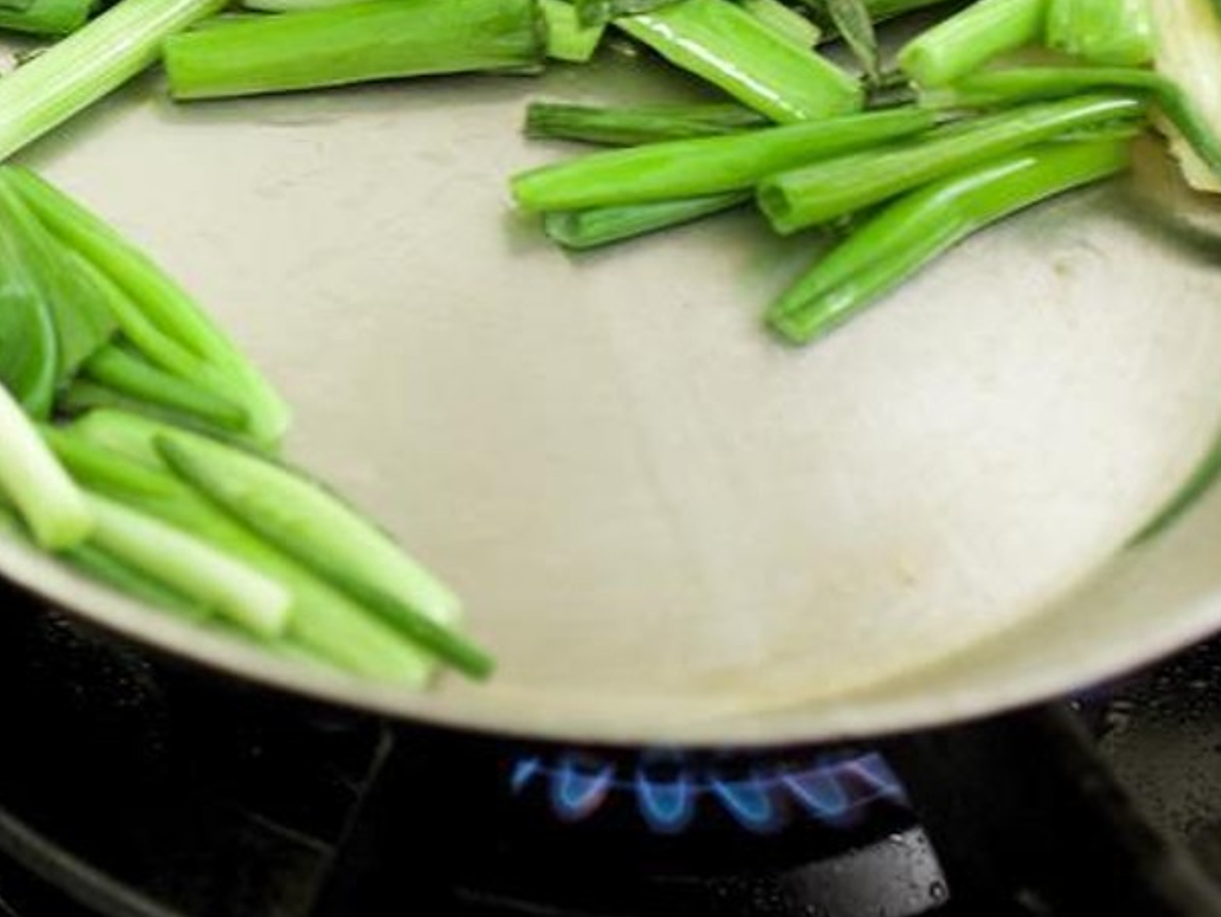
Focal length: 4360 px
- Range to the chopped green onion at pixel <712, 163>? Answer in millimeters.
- I'd estimate 553 millimeters.
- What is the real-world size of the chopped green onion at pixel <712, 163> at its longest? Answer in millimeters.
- Approximately 55 millimeters.
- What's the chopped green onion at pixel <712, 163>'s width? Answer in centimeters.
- That'd be about 0.7 centimeters.
